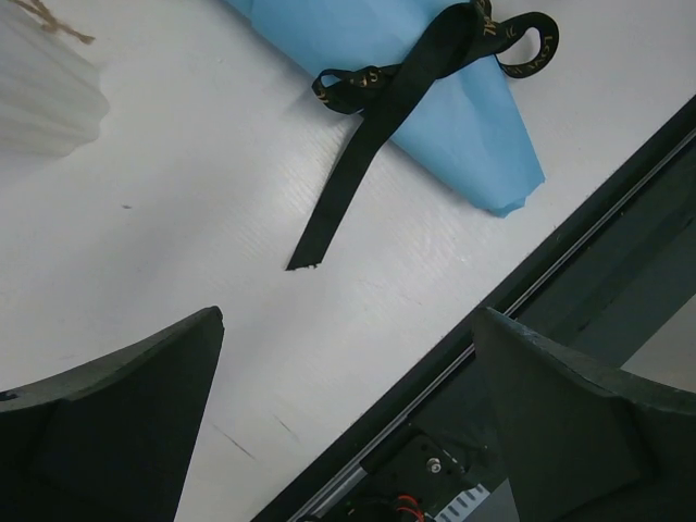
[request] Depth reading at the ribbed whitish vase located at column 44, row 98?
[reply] It's 23.2 centimeters away.
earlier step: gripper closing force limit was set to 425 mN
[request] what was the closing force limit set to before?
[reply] 425 mN
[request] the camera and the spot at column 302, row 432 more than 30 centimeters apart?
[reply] yes
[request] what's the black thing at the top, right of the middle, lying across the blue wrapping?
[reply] it's a black ribbon with gold lettering on it.
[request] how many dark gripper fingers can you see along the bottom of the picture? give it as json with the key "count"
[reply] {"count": 2}
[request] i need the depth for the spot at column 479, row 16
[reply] Close to 28.8 centimeters.
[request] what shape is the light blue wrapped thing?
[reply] it tapers like a cone, down to a blunt end.
